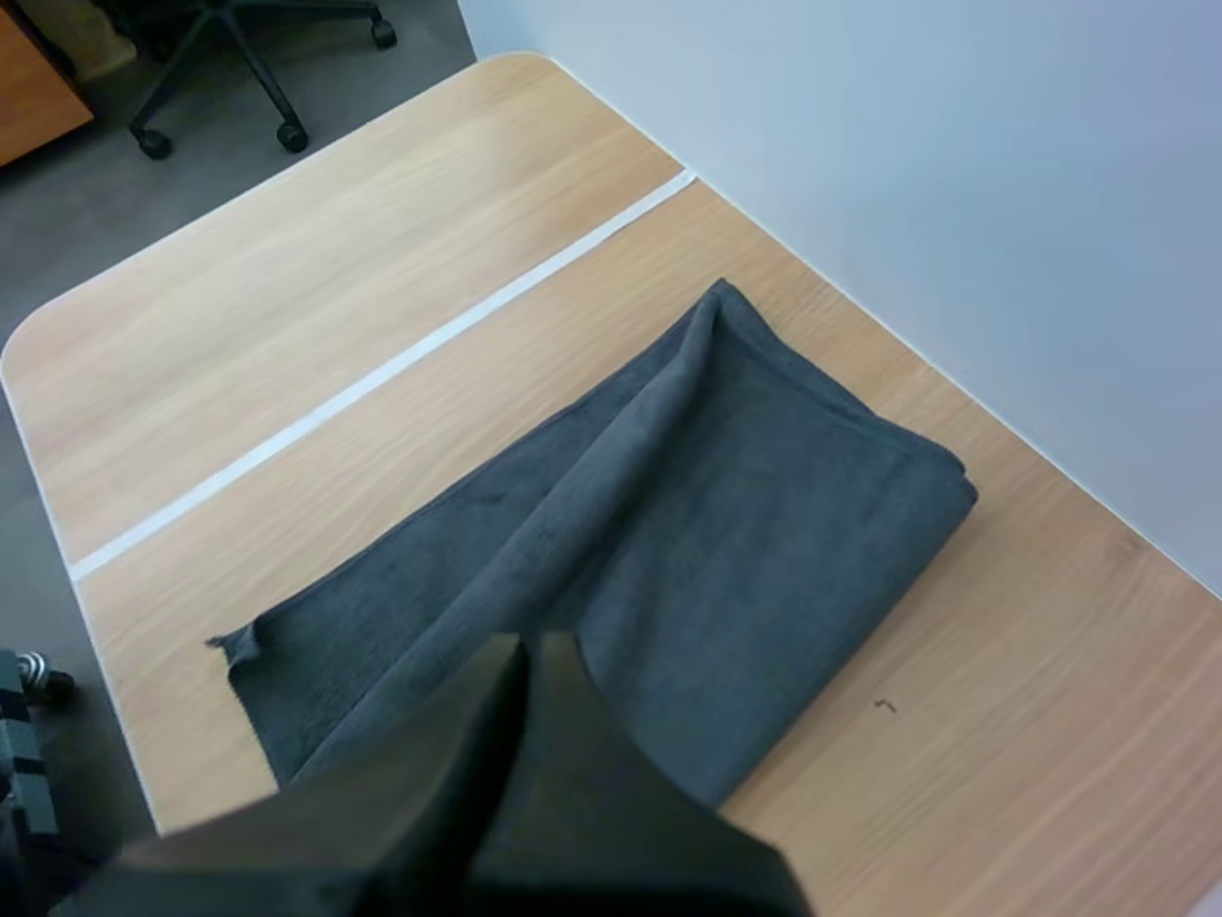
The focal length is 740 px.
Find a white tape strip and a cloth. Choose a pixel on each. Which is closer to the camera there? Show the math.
White tape strip: pixel (596, 237), depth ≈ 48.9 cm
Cloth: pixel (715, 516), depth ≈ 37.6 cm
Depths: 37.6 < 48.9
Closer to the camera: cloth
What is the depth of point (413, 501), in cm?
41.0
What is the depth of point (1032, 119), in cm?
27.6
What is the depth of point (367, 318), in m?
0.48
